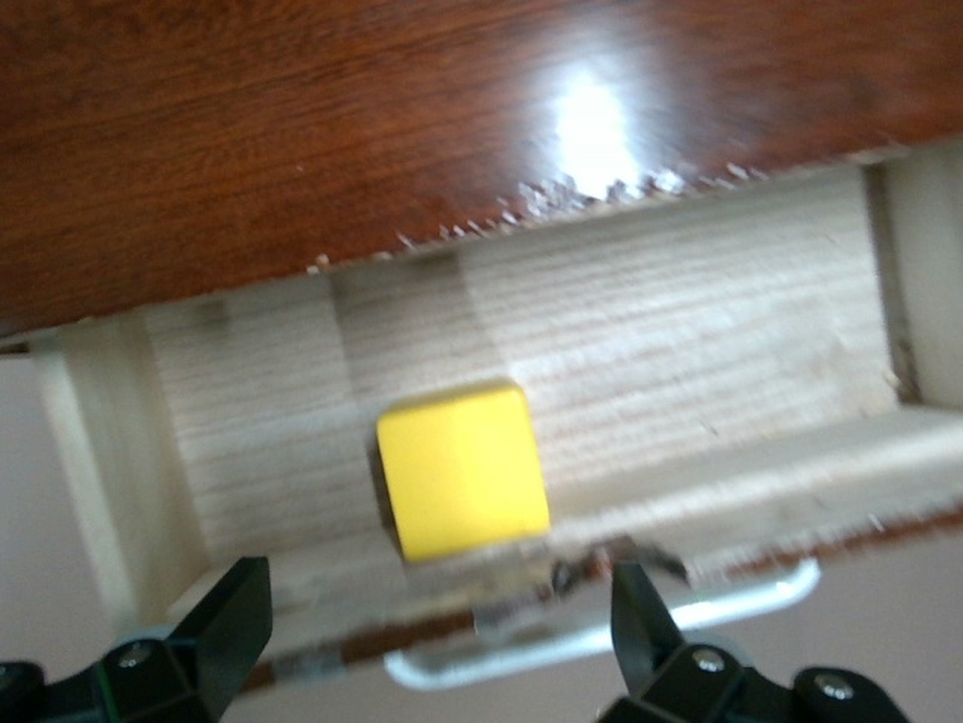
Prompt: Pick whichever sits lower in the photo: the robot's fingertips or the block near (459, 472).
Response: the robot's fingertips

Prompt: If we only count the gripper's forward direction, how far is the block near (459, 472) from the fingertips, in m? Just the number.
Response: 0.028

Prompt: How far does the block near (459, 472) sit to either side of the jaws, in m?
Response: right: 0.003

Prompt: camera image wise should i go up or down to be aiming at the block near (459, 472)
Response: up

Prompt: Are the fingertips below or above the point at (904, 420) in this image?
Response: below

